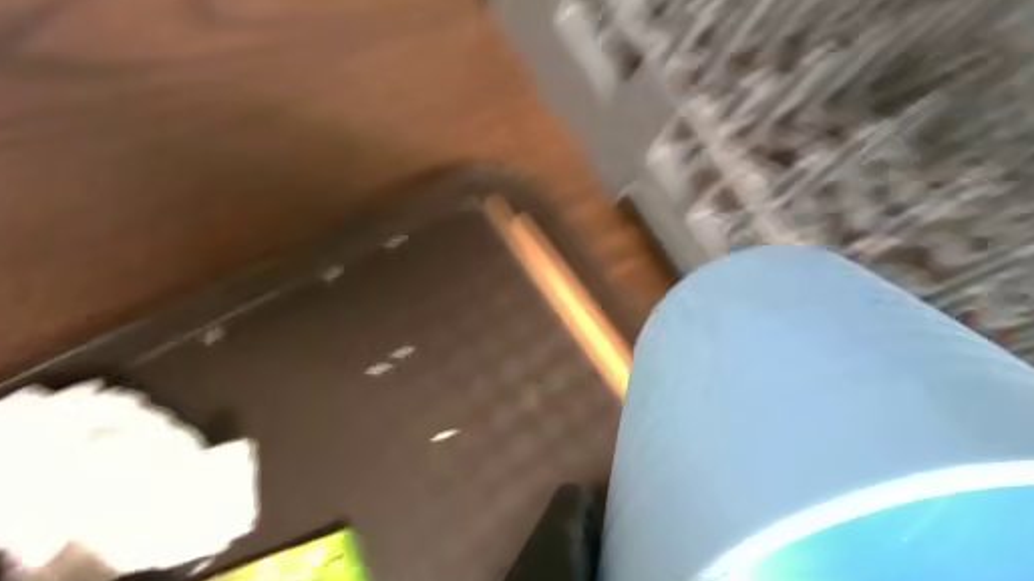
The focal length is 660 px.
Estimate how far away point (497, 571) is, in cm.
30.2
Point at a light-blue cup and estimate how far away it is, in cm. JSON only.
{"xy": [872, 479], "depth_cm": 4.9}
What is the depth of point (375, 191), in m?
0.348
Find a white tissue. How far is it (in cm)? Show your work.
Position in the image: (103, 497)
Opposite edges: (76, 386), (134, 572)
Apparent size = sqrt((134 - 76)**2 + (572 - 386)**2) = 195 px
Actual size ~ 7.5 cm
Distance from the camera = focal length * actual size / apparent size = 660 * 7.5 / 195 = 25.4 cm
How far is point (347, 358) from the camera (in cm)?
31.2
